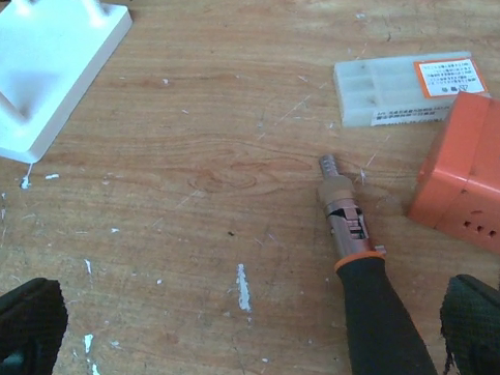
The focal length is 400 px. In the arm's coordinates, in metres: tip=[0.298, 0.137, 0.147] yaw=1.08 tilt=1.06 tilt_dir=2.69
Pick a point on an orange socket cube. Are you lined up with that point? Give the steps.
Orange socket cube: pixel (497, 172)
Spot straight below the gripper: (275, 367)
Offset right in the picture ≈ 0.109 m
Offset up in the picture ≈ 0.075 m
Picture right, in the arm's axes = (cos(yaw), sin(yaw)) = (cos(1.08), sin(1.08)) = (0.471, 0.882)
Picture up, in the arm's axes = (-sin(yaw), cos(yaw)) = (-0.882, 0.471)
Move = offset right * picture right + offset up * picture up = 0.109 * (0.471, 0.882) + 0.075 * (-0.882, 0.471) = (-0.015, 0.131) m
New position = tip + move = (0.298, 0.137) + (-0.015, 0.131) = (0.283, 0.268) m
Distance to move = sqrt((-0.015)^2 + 0.131^2) = 0.132 m
Lined up (within 0.02 m)? 0.132 >= 0.02, so no
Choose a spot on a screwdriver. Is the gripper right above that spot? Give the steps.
Screwdriver: pixel (393, 372)
Spot straight below the gripper: (275, 367)
Offset right in the picture ≈ 0.050 m
Offset up in the picture ≈ -0.006 m
Picture right, in the arm's axes = (cos(yaw), sin(yaw)) = (cos(1.08), sin(1.08)) = (0.471, 0.882)
Picture up, in the arm's axes = (-sin(yaw), cos(yaw)) = (-0.882, 0.471)
Move = offset right * picture right + offset up * picture up = 0.050 * (0.471, 0.882) + (-0.006) * (-0.882, 0.471) = (0.029, 0.041) m
New position = tip + move = (0.298, 0.137) + (0.029, 0.041) = (0.327, 0.178) m
Distance to move = sqrt(0.029^2 + 0.041^2) = 0.050 m
Lined up (within 0.02 m)? 0.050 >= 0.02, so no
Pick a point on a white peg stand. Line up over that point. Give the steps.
White peg stand: pixel (17, 84)
Spot straight below the gripper: (275, 367)
Offset right in the picture ≈ -0.198 m
Offset up in the picture ≈ 0.196 m
Picture right, in the arm's axes = (cos(yaw), sin(yaw)) = (cos(1.08), sin(1.08)) = (0.471, 0.882)
Picture up, in the arm's axes = (-sin(yaw), cos(yaw)) = (-0.882, 0.471)
Move = offset right * picture right + offset up * picture up = -0.198 * (0.471, 0.882) + 0.196 * (-0.882, 0.471) = (-0.266, -0.082) m
New position = tip + move = (0.298, 0.137) + (-0.266, -0.082) = (0.032, 0.055) m
Distance to move = sqrt((-0.266)^2 + (-0.082)^2) = 0.278 m
Lined up before moving (within 0.02 m)? 0.278 >= 0.02, so no
